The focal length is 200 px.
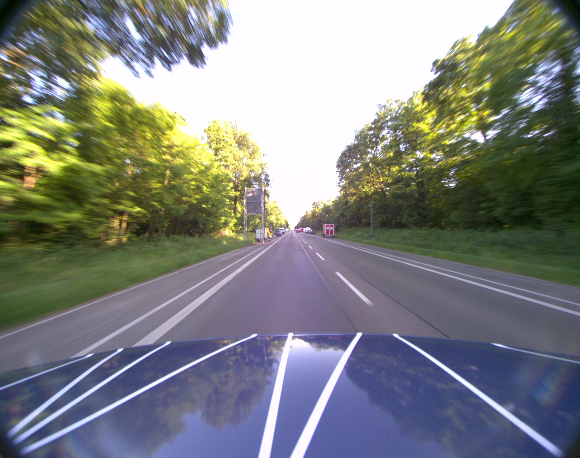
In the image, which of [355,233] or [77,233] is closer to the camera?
[77,233]

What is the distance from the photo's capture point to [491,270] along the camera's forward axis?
8.27 metres

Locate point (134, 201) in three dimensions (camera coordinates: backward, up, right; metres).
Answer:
(-15.84, 2.34, -12.20)

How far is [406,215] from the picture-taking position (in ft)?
98.4

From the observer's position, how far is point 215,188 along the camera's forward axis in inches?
871

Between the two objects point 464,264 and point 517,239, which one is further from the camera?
point 517,239

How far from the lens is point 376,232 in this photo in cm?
3301

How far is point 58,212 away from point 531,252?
2299 centimetres

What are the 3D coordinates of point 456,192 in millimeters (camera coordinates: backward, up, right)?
(-19885, 3795, 16168)

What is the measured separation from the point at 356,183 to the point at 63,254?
37532 mm

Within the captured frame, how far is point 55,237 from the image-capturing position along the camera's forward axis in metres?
10.8

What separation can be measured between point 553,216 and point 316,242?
17.6 meters

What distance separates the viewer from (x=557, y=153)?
1180 cm

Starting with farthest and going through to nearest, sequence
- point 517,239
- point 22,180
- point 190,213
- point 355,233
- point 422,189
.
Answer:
point 355,233 > point 422,189 > point 190,213 > point 517,239 > point 22,180

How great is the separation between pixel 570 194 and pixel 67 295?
21290mm

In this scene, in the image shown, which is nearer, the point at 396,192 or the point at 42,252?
the point at 42,252

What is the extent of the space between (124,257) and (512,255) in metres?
21.3

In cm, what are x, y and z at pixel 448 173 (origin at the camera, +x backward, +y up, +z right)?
(-1968, 554, 1518)

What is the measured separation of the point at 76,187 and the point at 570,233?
25.0 m

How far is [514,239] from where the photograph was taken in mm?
11970

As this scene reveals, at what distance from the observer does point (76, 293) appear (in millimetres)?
5199

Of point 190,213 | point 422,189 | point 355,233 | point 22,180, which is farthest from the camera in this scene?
point 355,233

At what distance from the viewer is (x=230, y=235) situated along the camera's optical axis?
3118cm
